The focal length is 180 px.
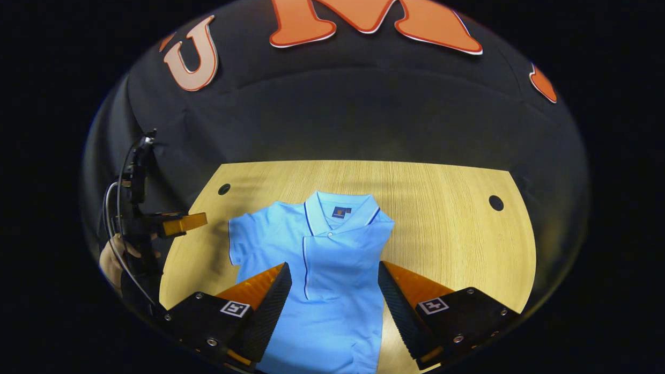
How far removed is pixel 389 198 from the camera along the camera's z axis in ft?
1.316

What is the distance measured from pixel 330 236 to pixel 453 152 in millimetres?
412

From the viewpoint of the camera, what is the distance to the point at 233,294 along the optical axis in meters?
0.076

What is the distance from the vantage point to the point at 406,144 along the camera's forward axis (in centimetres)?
40.4

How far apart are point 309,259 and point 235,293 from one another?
25.3 centimetres

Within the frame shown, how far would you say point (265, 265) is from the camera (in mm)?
314

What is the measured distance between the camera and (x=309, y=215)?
38.8 cm

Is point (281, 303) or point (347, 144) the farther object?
point (347, 144)

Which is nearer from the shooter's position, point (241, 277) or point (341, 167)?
point (241, 277)

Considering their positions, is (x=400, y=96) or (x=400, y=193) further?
(x=400, y=193)

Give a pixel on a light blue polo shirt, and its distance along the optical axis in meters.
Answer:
(329, 252), 0.321 meters

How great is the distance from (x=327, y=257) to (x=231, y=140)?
485 mm

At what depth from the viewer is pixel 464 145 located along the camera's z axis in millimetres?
340

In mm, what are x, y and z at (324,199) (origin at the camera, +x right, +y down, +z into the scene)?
(-19, 36, 422)

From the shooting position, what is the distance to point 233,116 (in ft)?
1.209

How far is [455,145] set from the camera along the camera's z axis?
353 mm

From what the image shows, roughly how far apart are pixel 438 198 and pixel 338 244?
10.83 inches

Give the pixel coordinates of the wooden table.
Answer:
(446, 231)

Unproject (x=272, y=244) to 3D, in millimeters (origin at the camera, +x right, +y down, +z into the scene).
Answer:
(-135, 147, 353)
